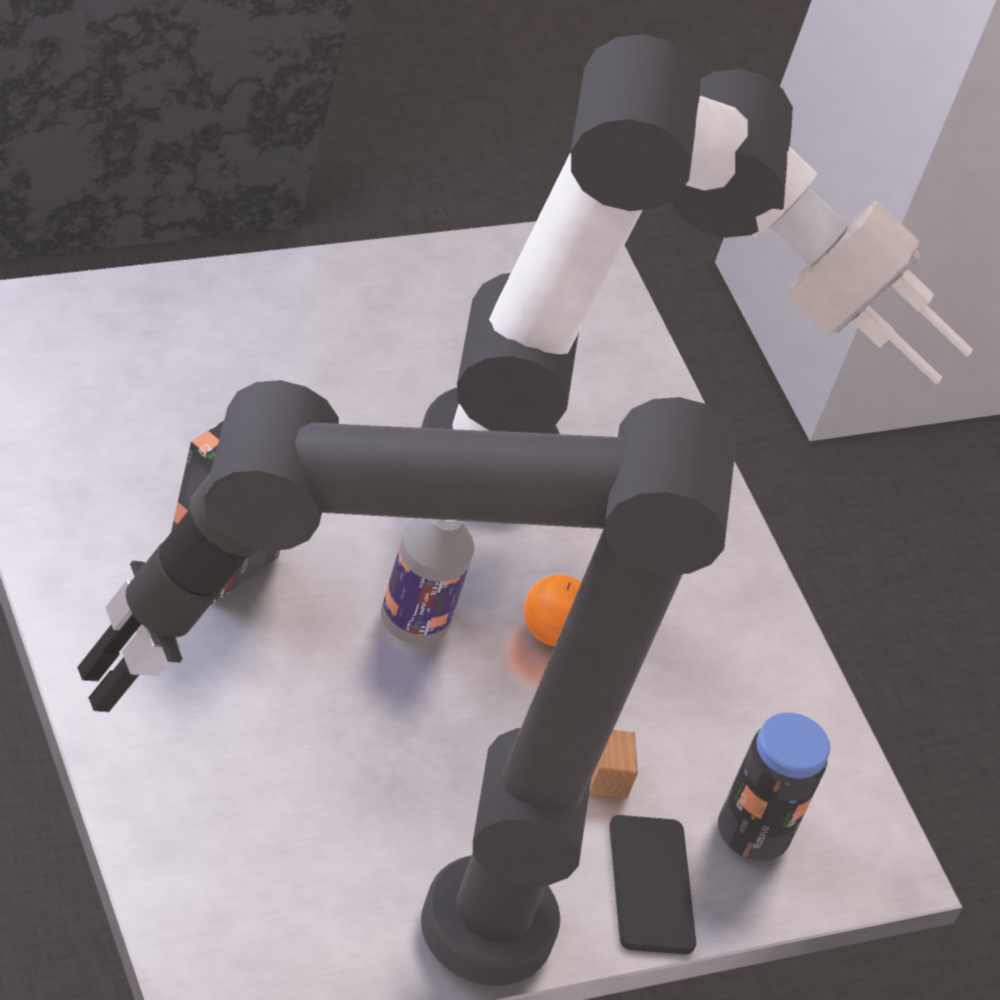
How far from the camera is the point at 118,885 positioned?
2.955 m

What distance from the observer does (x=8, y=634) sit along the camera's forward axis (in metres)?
4.195

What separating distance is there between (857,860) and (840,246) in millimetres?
568

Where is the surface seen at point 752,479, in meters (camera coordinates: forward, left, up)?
(4.640, -0.343, 0.028)

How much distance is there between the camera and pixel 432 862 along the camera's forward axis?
3.042m

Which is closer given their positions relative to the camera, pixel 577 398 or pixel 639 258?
pixel 577 398

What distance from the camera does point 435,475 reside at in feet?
8.500

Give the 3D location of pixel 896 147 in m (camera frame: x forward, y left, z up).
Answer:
(4.381, -0.509, 0.453)

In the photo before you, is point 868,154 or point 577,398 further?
point 868,154

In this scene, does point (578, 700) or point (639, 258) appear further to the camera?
point (639, 258)

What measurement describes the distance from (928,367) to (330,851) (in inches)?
28.81

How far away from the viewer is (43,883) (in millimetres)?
3969

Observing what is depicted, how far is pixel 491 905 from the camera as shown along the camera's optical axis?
292.2 cm

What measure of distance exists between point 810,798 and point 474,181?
79.02 inches

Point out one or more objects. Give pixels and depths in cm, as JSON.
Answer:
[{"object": "jar", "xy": [774, 786], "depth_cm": 303.4}, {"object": "phone", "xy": [652, 884], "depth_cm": 306.8}]

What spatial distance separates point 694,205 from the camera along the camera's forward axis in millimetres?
3162

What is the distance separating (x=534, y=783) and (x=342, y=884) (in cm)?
29.0

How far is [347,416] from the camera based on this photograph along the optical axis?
3.374m
